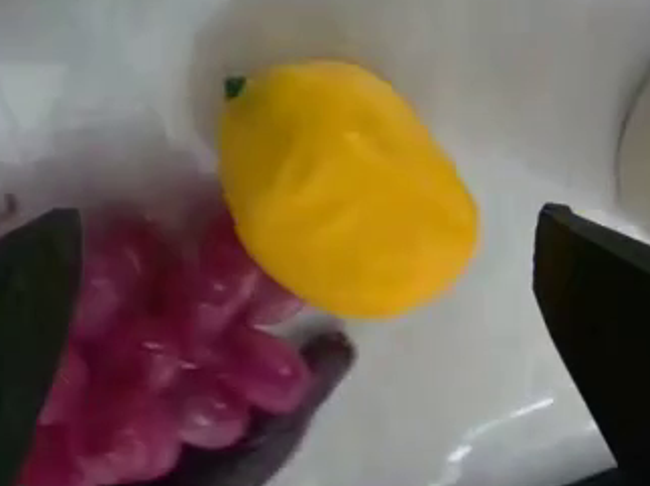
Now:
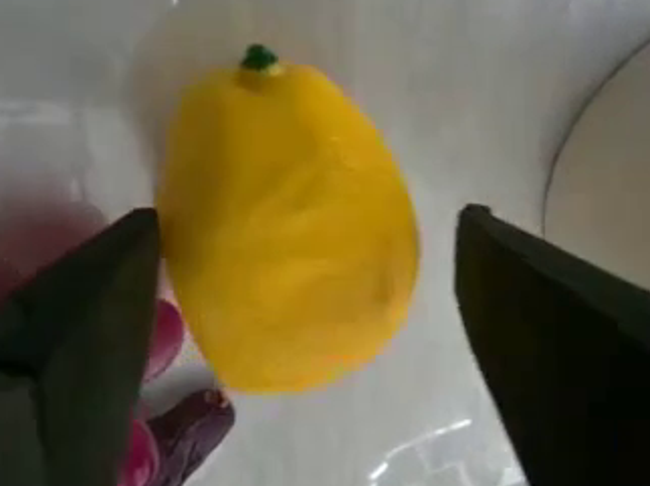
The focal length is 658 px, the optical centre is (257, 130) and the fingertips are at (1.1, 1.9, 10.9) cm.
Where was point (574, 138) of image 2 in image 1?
[642, 103]
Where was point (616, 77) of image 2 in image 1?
out of view
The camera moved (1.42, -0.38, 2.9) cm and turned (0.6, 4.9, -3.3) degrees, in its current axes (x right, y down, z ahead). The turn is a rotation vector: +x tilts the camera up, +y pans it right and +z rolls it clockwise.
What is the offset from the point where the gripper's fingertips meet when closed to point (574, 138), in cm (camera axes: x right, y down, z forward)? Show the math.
In image 1: (642, 103)
Lens distortion: small
Corrected for the turn = (642, 103) rotated by (-0.6, -4.9, 3.3) degrees = (571, 131)
Disparity in y = 131 - 138 = -7 px, too small to triangulate
Estimated depth ~ 16.2 cm
Right of the camera = (x - centre x) * depth / focal length = (574 - 257) * 16.2 / 658 = 7.8 cm
Down from the camera = (y - centre y) * depth / focal length = (138 - 130) * 16.2 / 658 = 0.2 cm
From the fingertips = (right, down, depth) - fingertips = (7.8, 0.2, 16.2) - (1.1, 1.9, 10.9) = (6.7, -1.7, 5.3) cm
Would closing now pinch that exact spot? no
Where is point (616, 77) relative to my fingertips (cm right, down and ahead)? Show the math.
In image 1: out of view, so can't triangulate
Estimated depth ~ 15.7 cm
Right of the camera = (x - centre x) * depth / focal length = (616 - 257) * 15.7 / 658 = 8.6 cm
Down from the camera = (y - centre y) * depth / focal length = (77 - 130) * 15.7 / 658 = -1.3 cm
From the fingertips = (right, down, depth) - fingertips = (8.6, -1.3, 15.7) - (1.1, 1.9, 10.9) = (7.5, -3.2, 4.8) cm
Would closing now pinch that exact spot? no
